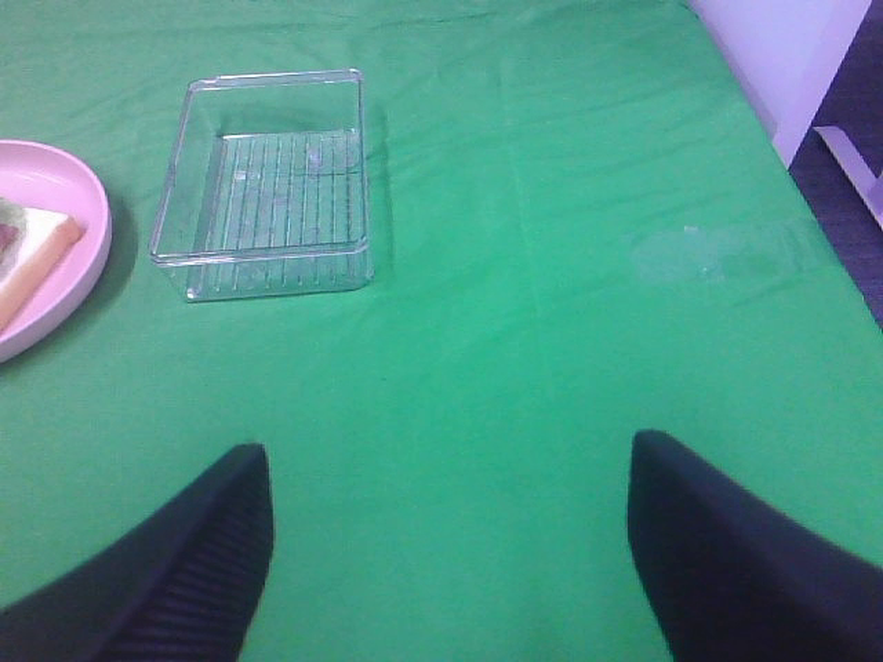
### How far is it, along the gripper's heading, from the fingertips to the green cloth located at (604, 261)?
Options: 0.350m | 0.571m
0.350m

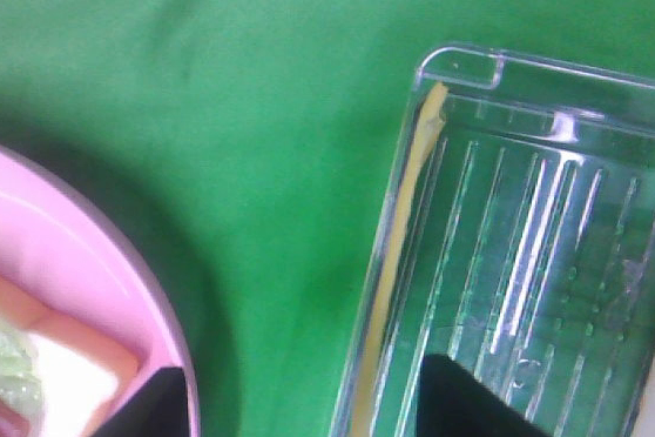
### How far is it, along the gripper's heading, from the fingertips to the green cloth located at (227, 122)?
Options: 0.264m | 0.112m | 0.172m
0.112m

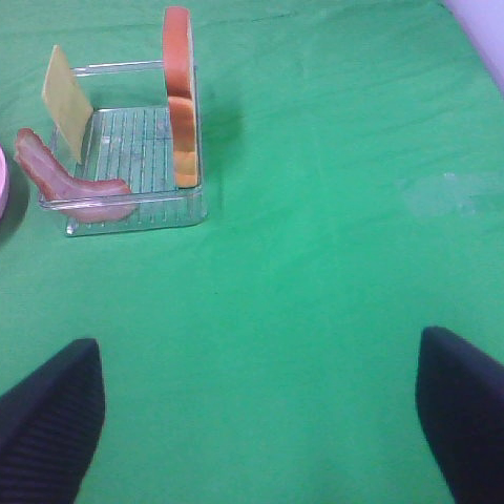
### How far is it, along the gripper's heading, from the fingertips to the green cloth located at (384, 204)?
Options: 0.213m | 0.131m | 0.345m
0.345m

